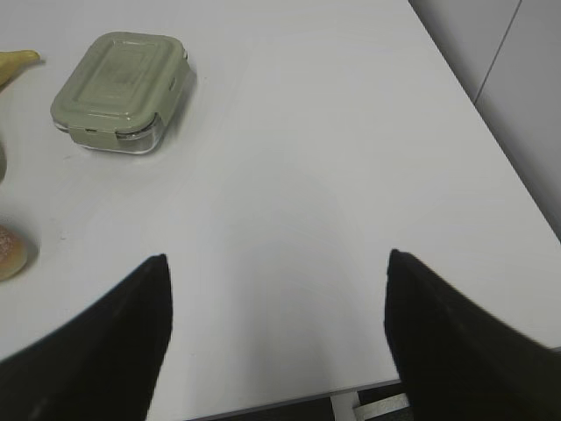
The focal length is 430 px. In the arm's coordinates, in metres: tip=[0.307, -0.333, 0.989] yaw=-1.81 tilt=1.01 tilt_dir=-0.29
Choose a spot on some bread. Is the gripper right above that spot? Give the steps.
Bread: pixel (12, 247)
Where the gripper would land: (253, 403)
Gap right in the picture: about -0.190 m
Gap up in the picture: about 0.112 m
Picture right, in the arm's axes = (cos(yaw), sin(yaw)) = (cos(-1.81), sin(-1.81)) = (-0.237, -0.972)
Picture up, in the arm's axes = (-sin(yaw), cos(yaw)) = (0.972, -0.237)
Move = gap right * picture right + gap up * picture up = -0.190 * (-0.237, -0.972) + 0.112 * (0.972, -0.237) = (0.154, 0.158) m
New position = tip + move = (0.307, -0.333) + (0.154, 0.158) = (0.461, -0.175) m
Distance to move = sqrt(0.154^2 + 0.158^2) = 0.221 m
Lined up (within 0.02 m)? 0.221 >= 0.02, so no
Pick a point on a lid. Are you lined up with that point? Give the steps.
Lid: pixel (121, 82)
Where the gripper would land: (253, 403)
Gap right in the picture: about -0.130 m
Gap up in the picture: about 0.276 m
Picture right, in the arm's axes = (cos(yaw), sin(yaw)) = (cos(-1.81), sin(-1.81)) = (-0.237, -0.972)
Picture up, in the arm's axes = (-sin(yaw), cos(yaw)) = (0.972, -0.237)
Move = gap right * picture right + gap up * picture up = -0.130 * (-0.237, -0.972) + 0.276 * (0.972, -0.237) = (0.299, 0.061) m
New position = tip + move = (0.307, -0.333) + (0.299, 0.061) = (0.606, -0.272) m
Distance to move = sqrt(0.299^2 + 0.061^2) = 0.305 m
Lined up (within 0.02 m)? 0.305 >= 0.02, so no
